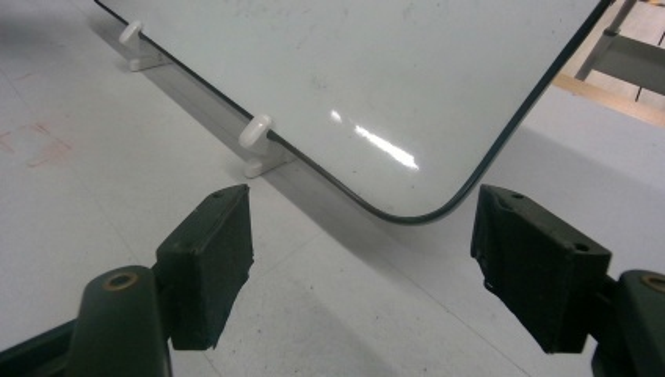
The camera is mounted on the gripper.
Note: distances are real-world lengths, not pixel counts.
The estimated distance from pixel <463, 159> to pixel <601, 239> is 128 mm.
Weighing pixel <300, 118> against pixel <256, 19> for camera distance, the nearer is pixel <300, 118>.
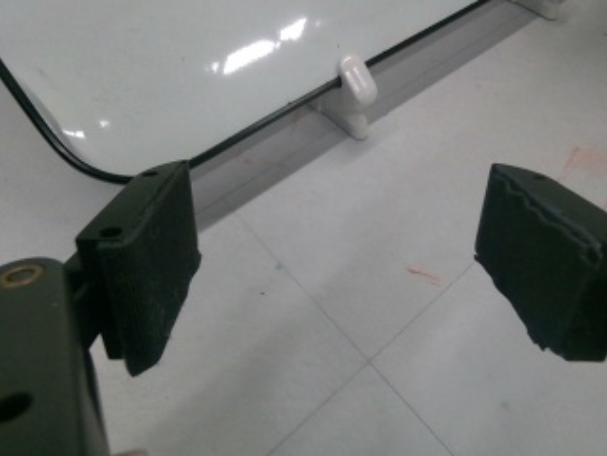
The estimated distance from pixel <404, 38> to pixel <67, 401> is 195 mm.
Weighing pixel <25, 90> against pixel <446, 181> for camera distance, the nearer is pixel <25, 90>.
